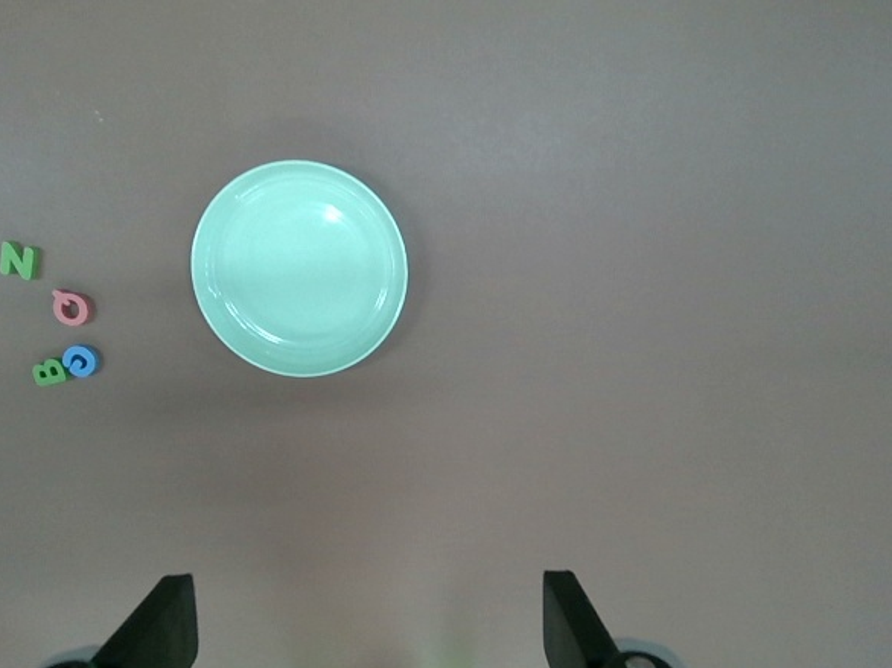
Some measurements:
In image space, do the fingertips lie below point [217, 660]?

no

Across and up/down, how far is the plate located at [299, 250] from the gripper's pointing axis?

left 8.9 cm / up 12.4 cm

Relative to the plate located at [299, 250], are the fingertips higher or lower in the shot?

lower

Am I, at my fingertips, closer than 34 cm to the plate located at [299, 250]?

no

